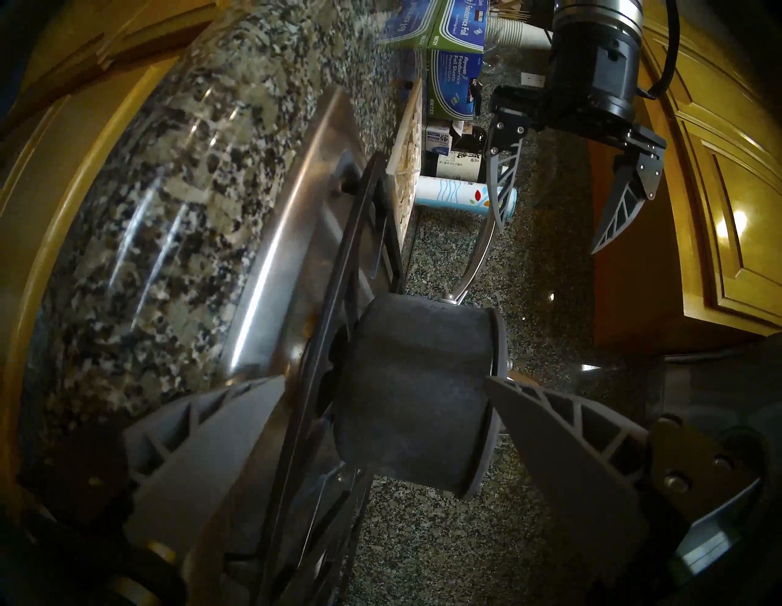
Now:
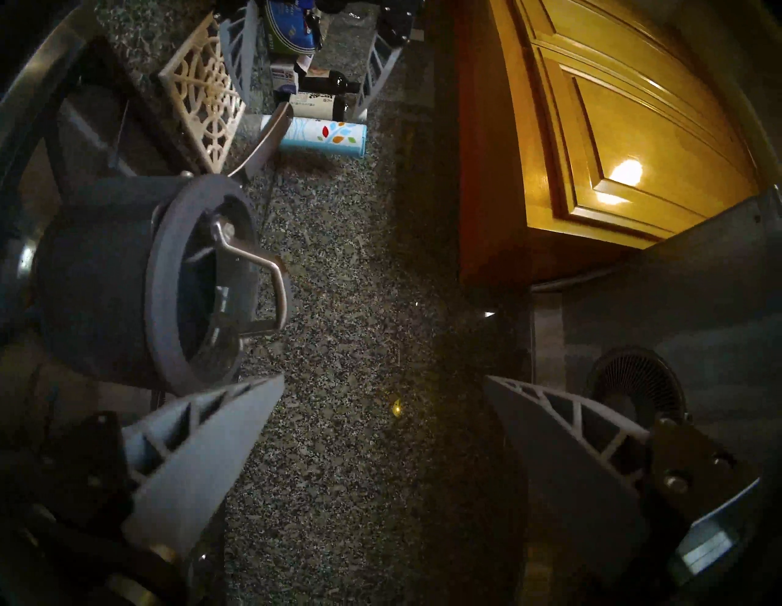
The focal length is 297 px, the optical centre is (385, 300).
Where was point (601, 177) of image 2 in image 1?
[741, 266]
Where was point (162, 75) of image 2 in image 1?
[389, 173]
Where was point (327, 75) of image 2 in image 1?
[469, 132]
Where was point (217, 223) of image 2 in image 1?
[507, 362]
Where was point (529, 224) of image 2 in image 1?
[685, 313]
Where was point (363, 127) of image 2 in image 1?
[514, 191]
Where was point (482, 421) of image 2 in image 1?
hidden
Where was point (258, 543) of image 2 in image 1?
[375, 572]
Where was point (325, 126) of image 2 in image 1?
[478, 190]
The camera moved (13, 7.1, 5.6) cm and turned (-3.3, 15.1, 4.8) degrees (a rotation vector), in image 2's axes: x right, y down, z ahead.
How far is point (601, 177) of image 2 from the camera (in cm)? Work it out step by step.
In image 1: (741, 266)
Lens distortion: too large to triangulate
Depth ≈ 43.0 cm
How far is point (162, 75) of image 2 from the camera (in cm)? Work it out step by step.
In image 1: (389, 173)
Lens distortion: too large to triangulate
Depth ≈ 22.7 cm
